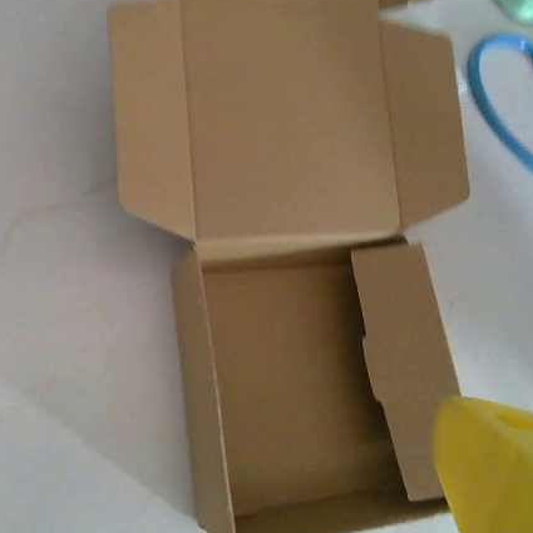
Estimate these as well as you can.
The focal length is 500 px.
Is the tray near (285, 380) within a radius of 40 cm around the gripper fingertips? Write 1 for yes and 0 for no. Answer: 1
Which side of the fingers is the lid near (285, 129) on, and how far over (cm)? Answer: 5.0 right
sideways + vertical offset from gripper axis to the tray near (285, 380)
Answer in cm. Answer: 5.4 right and 14.9 down
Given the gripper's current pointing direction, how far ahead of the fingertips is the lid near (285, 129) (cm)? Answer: 23.1
